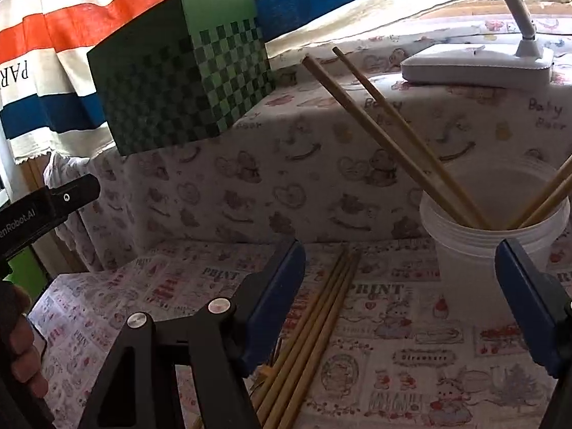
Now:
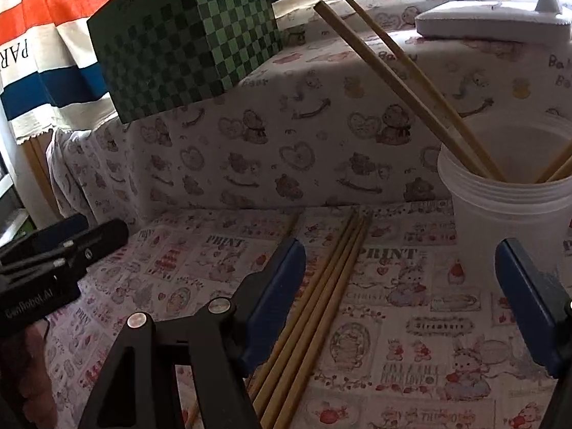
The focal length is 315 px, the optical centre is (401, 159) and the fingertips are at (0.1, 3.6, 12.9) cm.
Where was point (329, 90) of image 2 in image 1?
[319, 135]
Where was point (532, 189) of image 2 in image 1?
[507, 233]
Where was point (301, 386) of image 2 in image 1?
[294, 411]
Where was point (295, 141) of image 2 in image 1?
[287, 181]
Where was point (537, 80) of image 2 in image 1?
[518, 123]
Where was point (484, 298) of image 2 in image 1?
[466, 331]
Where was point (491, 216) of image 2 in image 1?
[470, 259]
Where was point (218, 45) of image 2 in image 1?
[213, 88]
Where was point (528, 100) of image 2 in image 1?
[509, 142]
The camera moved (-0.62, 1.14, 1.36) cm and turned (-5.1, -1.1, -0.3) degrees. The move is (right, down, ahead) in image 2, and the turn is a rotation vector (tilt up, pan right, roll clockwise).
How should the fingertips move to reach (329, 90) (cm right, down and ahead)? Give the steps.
Same point in image 1: (319, 135)
Lens distortion: too large to triangulate
Depth by eye ≈ 24.5 cm
Right of the camera ≈ -5.8 cm
Down from the camera ≈ -5.5 cm
From the fingertips = (right, down, depth) − fingertips = (-5.8, -5.5, 24.5) − (0.1, 3.6, 12.9) = (-5.9, -9.1, 11.6) cm
Is that point where the fingertips would close? no
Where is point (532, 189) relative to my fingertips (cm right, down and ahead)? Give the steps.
Same point in image 1: (507, 233)
Lens distortion: too large to triangulate
Depth by eye ≈ 14.3 cm
Right of the camera ≈ 6.4 cm
Down from the camera ≈ 1.4 cm
From the fingertips = (right, down, depth) − fingertips = (6.4, 1.4, 14.3) − (0.1, 3.6, 12.9) = (6.3, -2.2, 1.4) cm
Is that point where the fingertips would close? no
